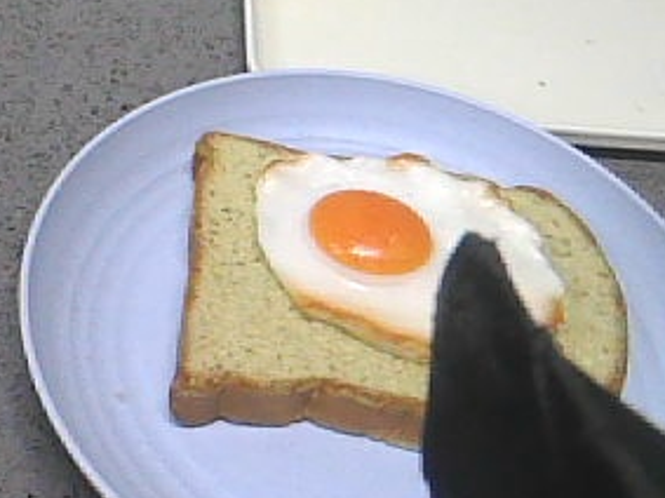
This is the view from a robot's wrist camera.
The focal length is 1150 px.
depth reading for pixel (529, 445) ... 9.9 cm
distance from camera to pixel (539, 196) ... 42.7 cm
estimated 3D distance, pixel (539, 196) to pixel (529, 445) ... 33.5 cm
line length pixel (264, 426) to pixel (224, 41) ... 20.2 cm
